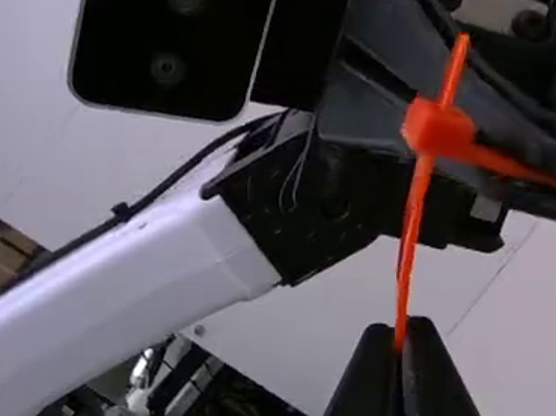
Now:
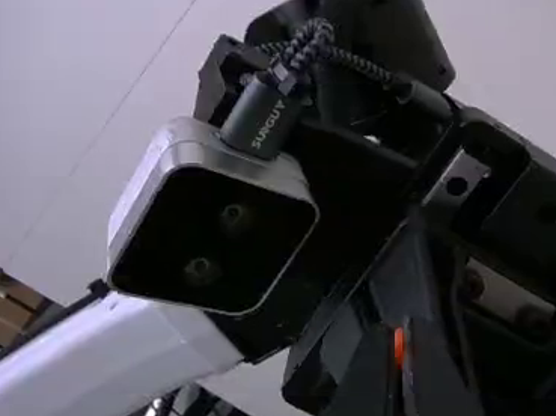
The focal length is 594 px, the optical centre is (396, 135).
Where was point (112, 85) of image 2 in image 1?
hidden
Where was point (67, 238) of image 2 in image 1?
[62, 186]
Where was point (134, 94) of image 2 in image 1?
hidden
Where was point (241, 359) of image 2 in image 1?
moved
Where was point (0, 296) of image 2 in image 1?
out of view
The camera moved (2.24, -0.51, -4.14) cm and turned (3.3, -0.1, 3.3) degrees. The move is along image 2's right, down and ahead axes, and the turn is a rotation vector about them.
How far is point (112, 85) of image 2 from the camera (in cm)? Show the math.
Match in image 1: hidden, so can't triangulate
Estimated depth ≈ 78.9 cm
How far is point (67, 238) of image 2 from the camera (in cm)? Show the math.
Match in image 1: (62, 186)
Lens distortion: small
Without the rotation = (62, 186) rotated by (-3.3, 0.1, -3.3) degrees = (65, 240)
Disparity in x = 65 - 67 = -2 px, too small to triangulate
Estimated depth ≈ 79.3 cm
